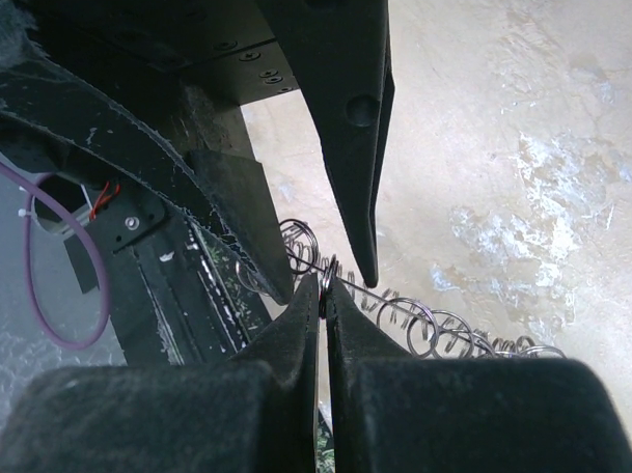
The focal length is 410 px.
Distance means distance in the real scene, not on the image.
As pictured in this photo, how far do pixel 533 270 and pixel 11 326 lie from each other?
504mm

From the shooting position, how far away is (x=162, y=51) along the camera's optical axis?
3.91 inches

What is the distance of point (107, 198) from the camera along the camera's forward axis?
0.426 meters

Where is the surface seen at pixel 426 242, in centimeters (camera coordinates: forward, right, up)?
(34.2, 9.3, -0.5)

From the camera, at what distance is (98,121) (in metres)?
0.088

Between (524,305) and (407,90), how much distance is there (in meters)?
0.216

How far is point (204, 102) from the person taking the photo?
0.130 metres

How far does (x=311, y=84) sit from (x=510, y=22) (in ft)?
1.223

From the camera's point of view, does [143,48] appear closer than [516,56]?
Yes

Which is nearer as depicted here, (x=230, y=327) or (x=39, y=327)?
(x=230, y=327)

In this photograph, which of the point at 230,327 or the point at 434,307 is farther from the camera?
the point at 230,327

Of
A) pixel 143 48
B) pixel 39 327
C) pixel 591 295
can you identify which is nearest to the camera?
pixel 143 48

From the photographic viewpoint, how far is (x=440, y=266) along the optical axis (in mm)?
335

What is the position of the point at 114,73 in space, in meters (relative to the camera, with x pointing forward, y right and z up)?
(0.087, -0.043, 0.035)

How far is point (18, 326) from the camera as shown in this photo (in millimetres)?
424

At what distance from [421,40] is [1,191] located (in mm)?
491

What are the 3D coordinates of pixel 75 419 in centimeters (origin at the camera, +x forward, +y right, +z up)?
(3.2, -1.9, -1.4)

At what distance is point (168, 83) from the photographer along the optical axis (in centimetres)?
11.0

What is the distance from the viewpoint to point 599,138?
32.4cm

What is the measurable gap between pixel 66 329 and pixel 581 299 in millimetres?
465

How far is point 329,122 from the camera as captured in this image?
0.098 m

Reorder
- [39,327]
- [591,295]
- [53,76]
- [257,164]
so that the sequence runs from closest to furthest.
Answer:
[53,76] → [257,164] → [591,295] → [39,327]

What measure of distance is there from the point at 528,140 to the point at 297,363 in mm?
341
